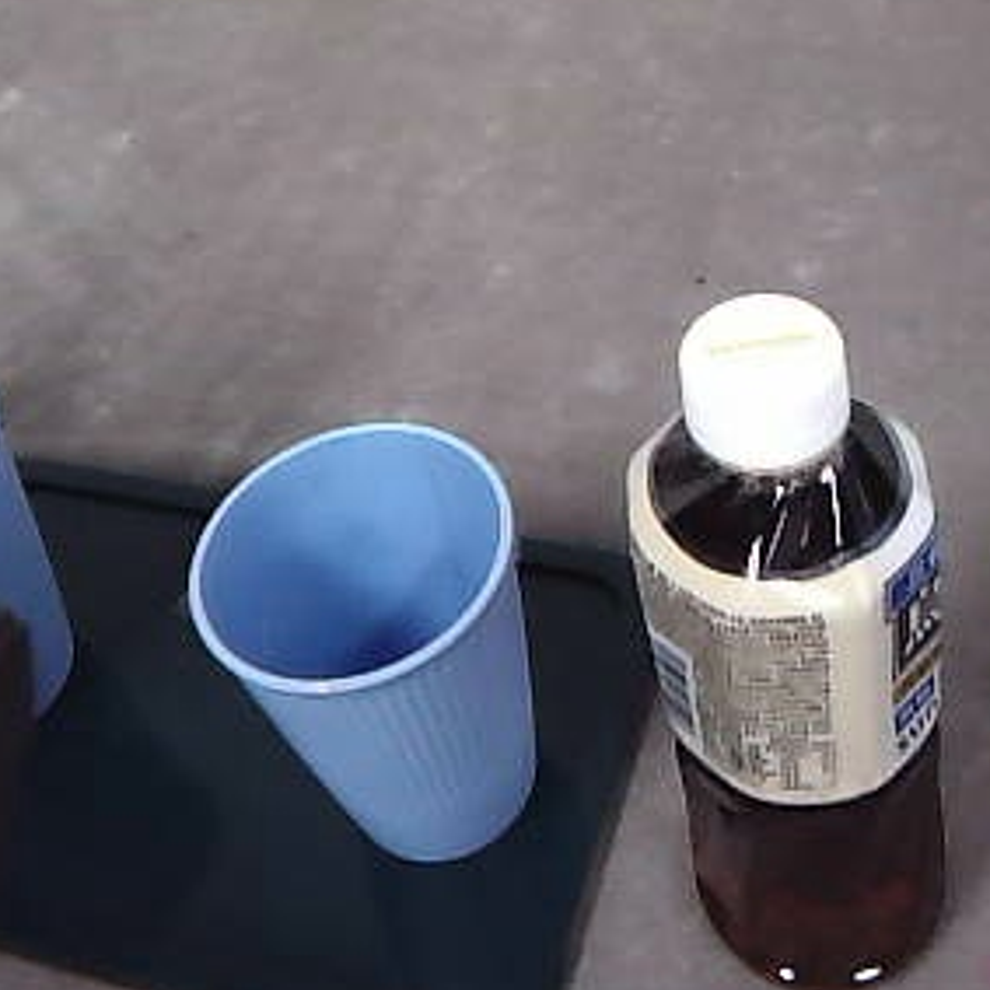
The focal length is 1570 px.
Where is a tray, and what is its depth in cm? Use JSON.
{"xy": [180, 862], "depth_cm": 45.6}
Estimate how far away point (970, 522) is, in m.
0.499
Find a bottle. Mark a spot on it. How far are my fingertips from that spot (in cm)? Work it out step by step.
Where the fingertips would meet: at (526, 657), depth ~ 12.3 cm
Bottle: at (778, 501), depth ~ 29.4 cm
Ahead = object depth - fingertip depth = 29.4 - 12.3 = 17.1 cm
Right of the fingertips ~ 4.8 cm
Down from the fingertips ~ 1.2 cm
Total distance = sqrt(ahead**2 + right**2 + down**2) = sqrt(17.1**2 + 4.8**2 + 1.2**2) = 17.8 cm
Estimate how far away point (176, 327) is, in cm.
62.7
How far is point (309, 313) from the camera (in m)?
0.619
